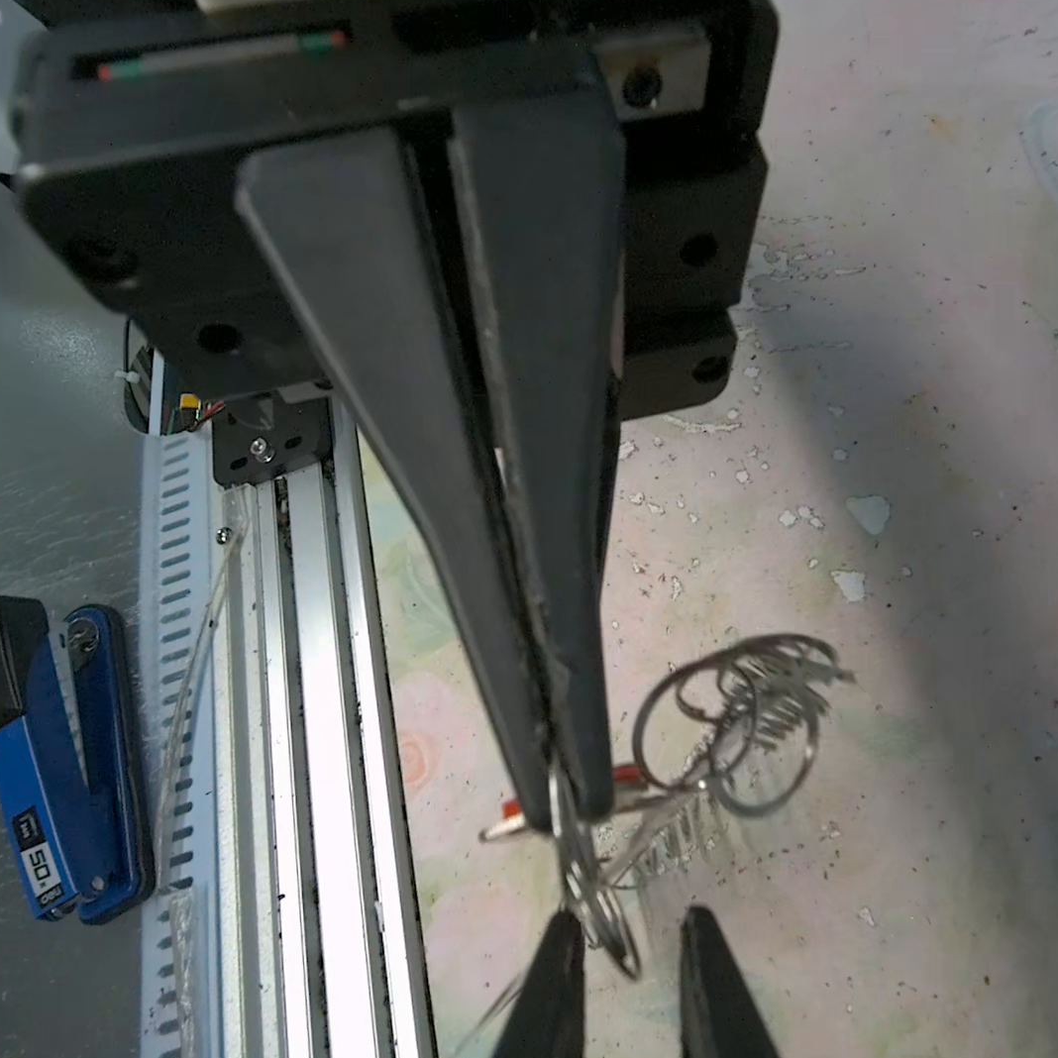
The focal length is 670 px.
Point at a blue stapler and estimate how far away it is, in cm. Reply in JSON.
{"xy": [51, 753], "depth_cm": 31.5}
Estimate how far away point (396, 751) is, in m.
0.336
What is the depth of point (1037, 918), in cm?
25.7
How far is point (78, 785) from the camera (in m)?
0.320
